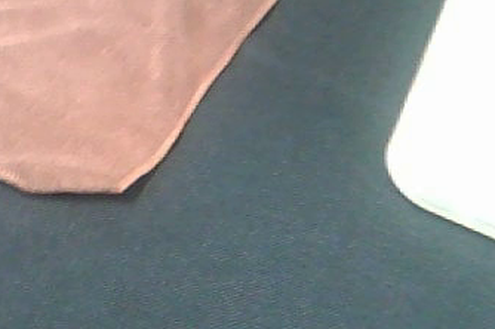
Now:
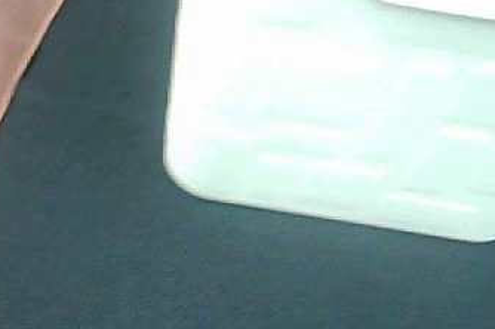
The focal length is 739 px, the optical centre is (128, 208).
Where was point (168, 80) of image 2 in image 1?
[407, 69]
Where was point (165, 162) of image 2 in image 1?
[386, 156]
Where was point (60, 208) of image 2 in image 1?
[261, 178]
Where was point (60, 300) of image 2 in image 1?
[241, 272]
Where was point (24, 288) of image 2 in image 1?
[208, 250]
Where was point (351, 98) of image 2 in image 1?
out of view
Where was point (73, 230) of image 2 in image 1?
[270, 205]
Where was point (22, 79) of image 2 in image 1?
[253, 34]
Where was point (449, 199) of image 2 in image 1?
out of view
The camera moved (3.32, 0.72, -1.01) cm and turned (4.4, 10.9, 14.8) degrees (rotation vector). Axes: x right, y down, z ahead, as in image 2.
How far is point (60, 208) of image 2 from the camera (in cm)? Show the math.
Match in image 1: (261, 178)
Lens distortion: small
With the camera's turn undone = (261, 178) rotated by (-4.4, -10.9, -14.8) degrees = (116, 220)
Parallax in x = 116 - 60 = 56 px
Pixels from centre = 116 - 128 = -12 px
Depth = (focal length * move right - pixels from centre * move ahead) / parallax = (739 * 3.32 - (-12) * (-1.01)) / 56 = (2453.48 - 12.12) / 56 = 2441.36 / 56 = 43.6 cm
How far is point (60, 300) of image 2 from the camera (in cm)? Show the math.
Match in image 1: (241, 272)
Lens distortion: small
With the camera's turn undone = (241, 272) rotated by (-4.4, -10.9, -14.8) degrees = (121, 315)
Parallax in x = 121 - 60 = 61 px
Pixels from centre = 121 - 128 = -7 px
Depth = (focal length * move right - pixels from centre * move ahead) / parallax = (739 * 3.32 - (-7) * (-1.01)) / 61 = (2453.48 - 7.07) / 61 = 2446.41 / 61 = 40.1 cm
